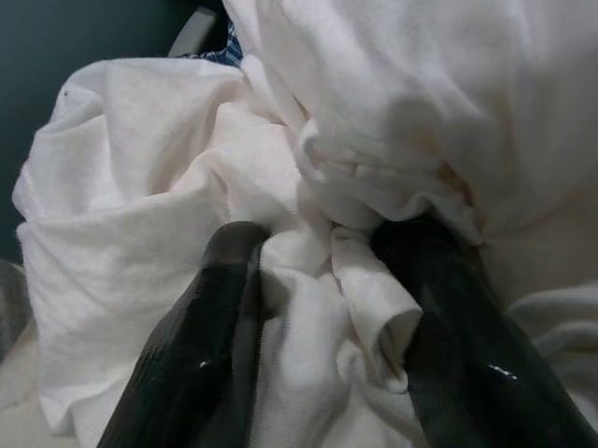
[request] please estimate depth for the spot at column 515, row 245
Answer in cm. Round it. Don't use digits.
[reply] eight centimetres
[request] Could you estimate how far the spot at column 271, row 308 is from the camera in cm? Round it. Don't use digits.
[reply] eight centimetres
[request] For this image, is the spot at column 232, row 189 less than 20 centimetres away from the camera?
[reply] yep
[request] Guess how far the spot at column 263, row 234 is from the lens. Answer in cm. Round it. Don't use digits.
[reply] ten centimetres
[request] Estimate depth: the spot at column 306, row 334. Answer in cm. Round it. Don't use digits.
[reply] seven centimetres
[request] For this image, determine the depth of the spot at column 444, row 208. Answer in cm. Round it. Don't use digits.
[reply] eight centimetres
[request] Depth of the spot at column 315, row 334 from the viewer in cm? Round it. Don't use digits.
[reply] seven centimetres
[request] What's the length of the vector from the spot at column 271, row 308 to the spot at column 263, row 234 in cm? Round it. Don't use digits.
[reply] two centimetres
